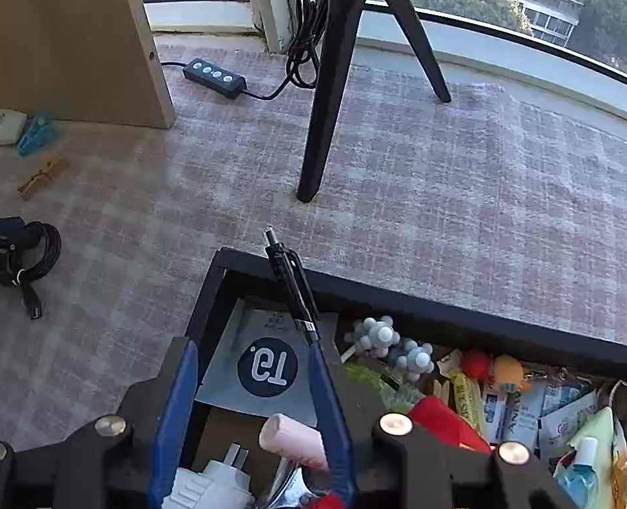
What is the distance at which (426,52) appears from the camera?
0.268 metres

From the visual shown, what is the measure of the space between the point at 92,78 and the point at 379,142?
0.251 meters

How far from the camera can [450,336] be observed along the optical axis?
0.757ft

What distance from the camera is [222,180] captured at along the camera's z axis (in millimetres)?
309

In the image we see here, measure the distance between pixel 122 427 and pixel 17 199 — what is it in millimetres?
358

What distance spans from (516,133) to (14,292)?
1.512ft

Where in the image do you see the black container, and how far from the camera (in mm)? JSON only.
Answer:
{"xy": [449, 315], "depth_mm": 218}

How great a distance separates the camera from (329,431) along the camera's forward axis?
89 mm

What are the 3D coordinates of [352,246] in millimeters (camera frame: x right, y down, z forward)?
(27, -6, 287)

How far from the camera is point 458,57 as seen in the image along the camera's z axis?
0.332 meters

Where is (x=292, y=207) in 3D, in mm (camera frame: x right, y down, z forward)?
(-16, -34, 299)

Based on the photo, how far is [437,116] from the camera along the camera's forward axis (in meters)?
0.324

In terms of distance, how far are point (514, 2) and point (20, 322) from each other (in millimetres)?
529

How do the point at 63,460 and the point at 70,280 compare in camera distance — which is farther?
the point at 70,280

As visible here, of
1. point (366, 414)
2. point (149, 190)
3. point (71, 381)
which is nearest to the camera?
point (366, 414)

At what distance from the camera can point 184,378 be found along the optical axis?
100 mm

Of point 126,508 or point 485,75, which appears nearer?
point 126,508

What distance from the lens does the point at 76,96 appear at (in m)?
0.314
